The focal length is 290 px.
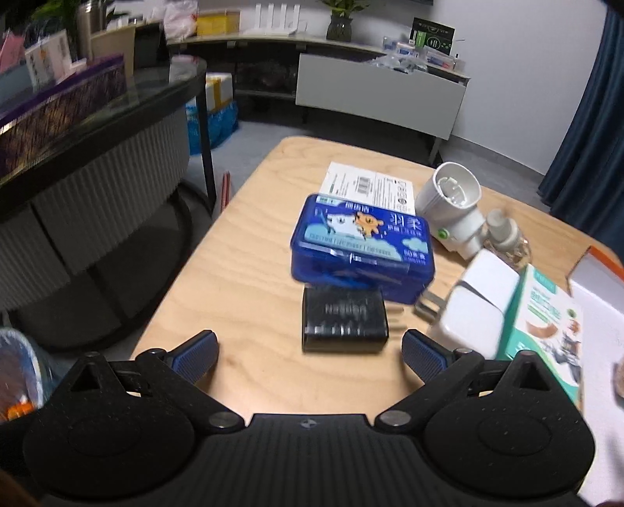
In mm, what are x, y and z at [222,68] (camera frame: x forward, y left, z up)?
(939, 363, 820)

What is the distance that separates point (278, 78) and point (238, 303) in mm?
1157

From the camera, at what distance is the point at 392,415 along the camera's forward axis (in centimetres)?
6.2

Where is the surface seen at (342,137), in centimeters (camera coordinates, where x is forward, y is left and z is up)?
(115.1, -13.2, 56.8)

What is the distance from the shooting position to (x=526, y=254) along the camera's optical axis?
0.636ft

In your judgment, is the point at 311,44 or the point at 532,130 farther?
the point at 532,130

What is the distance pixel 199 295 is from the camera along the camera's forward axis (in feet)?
0.56

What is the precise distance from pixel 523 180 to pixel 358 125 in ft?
3.11

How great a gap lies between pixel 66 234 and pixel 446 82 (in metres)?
1.05

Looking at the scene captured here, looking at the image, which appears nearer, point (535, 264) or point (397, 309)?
point (397, 309)

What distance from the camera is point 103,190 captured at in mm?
302

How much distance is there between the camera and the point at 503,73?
910 mm

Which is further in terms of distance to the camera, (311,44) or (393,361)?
(311,44)

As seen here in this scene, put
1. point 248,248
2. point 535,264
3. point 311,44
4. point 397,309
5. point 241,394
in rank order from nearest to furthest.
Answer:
point 241,394 < point 397,309 < point 248,248 < point 535,264 < point 311,44

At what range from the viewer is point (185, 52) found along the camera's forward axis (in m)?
0.89

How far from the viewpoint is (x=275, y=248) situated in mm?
203

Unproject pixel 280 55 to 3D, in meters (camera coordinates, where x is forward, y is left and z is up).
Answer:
(0.911, 0.121, 0.841)

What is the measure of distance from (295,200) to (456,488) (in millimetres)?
229

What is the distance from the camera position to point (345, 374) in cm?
14.7

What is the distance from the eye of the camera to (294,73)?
3.172 ft

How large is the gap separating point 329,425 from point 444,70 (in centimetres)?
114.4

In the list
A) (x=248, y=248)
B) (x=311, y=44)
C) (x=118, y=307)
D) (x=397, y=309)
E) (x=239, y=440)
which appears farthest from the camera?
(x=311, y=44)

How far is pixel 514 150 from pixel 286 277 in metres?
1.61
